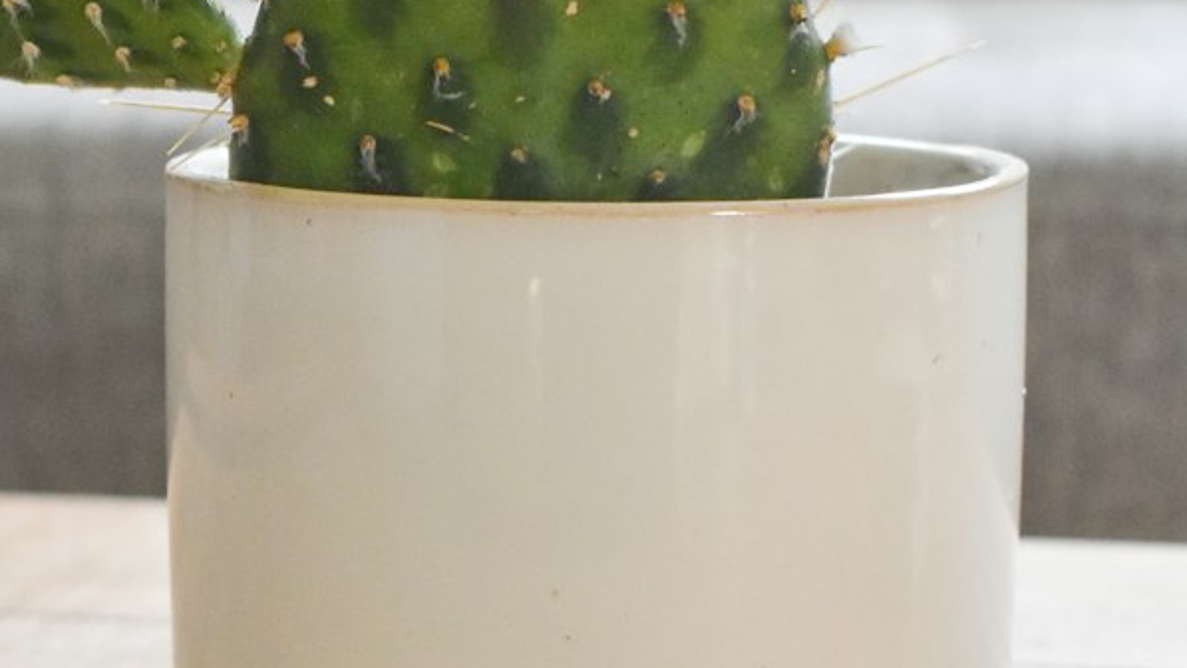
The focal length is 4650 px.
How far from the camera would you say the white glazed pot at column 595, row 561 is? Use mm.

688

